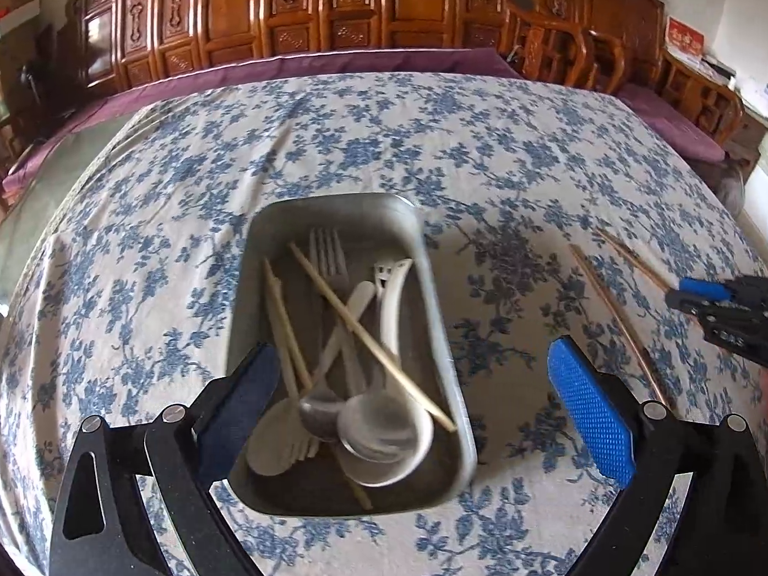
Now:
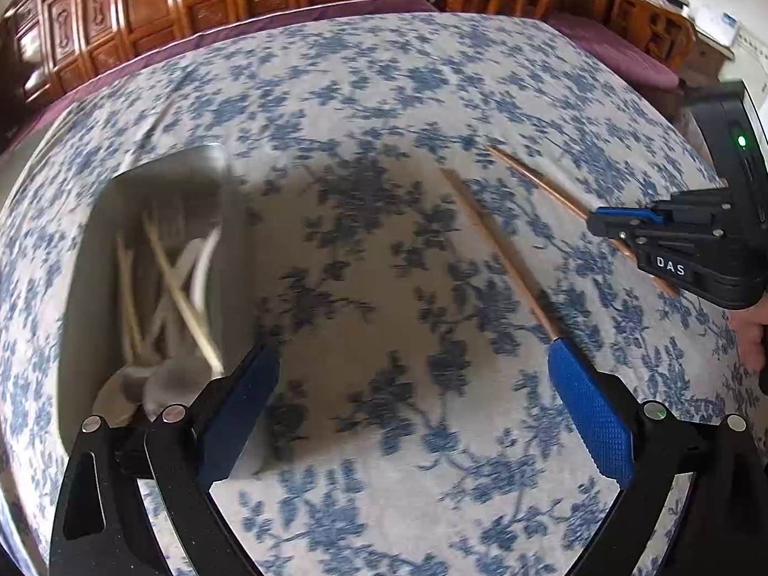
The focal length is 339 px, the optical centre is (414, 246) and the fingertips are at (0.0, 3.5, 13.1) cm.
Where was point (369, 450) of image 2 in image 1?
[534, 469]
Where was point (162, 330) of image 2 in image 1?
[335, 365]
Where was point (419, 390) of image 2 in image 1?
[569, 422]
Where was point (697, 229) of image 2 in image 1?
[754, 308]
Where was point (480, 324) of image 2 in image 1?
[606, 372]
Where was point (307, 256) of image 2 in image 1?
[475, 310]
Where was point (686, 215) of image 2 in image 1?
[743, 298]
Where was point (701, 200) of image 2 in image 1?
[753, 285]
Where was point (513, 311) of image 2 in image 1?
[627, 363]
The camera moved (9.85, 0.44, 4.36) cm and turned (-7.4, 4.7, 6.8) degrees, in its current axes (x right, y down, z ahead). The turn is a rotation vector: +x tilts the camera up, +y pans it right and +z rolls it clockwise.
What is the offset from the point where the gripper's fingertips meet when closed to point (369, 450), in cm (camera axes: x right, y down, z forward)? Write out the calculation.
Match in image 1: (534, 469)
Lens distortion: too large to triangulate
Estimated depth ~ 14.9 cm
Right of the camera ~ -2.3 cm
Down from the camera ~ 10.3 cm
Offset = (right, down, depth) - fingertips = (-2.3, 10.3, 14.9) - (0.0, 3.5, 13.1) = (-2.3, 6.8, 1.8) cm
Would the fingertips close on that exact spot? no
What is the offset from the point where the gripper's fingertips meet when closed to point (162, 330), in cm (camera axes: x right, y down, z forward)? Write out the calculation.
Match in image 1: (335, 365)
Lens distortion: too large to triangulate
Estimated depth ~ 16.6 cm
Right of the camera ~ -16.0 cm
Down from the camera ~ 5.3 cm
Offset = (right, down, depth) - fingertips = (-16.0, 5.3, 16.6) - (0.0, 3.5, 13.1) = (-16.0, 1.8, 3.5) cm
Would the fingertips close on that exact spot? no
